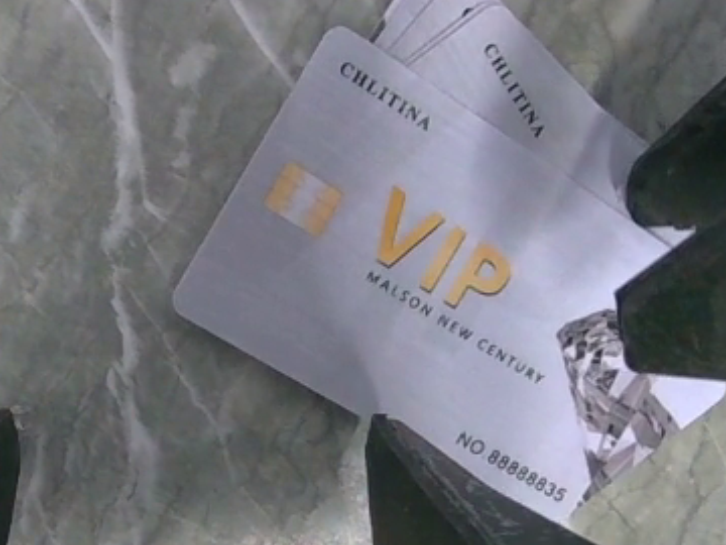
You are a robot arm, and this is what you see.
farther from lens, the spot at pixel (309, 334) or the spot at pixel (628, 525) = The spot at pixel (628, 525).
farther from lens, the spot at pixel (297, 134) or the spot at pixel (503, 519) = The spot at pixel (297, 134).
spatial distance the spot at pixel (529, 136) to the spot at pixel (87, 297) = 82 millimeters.
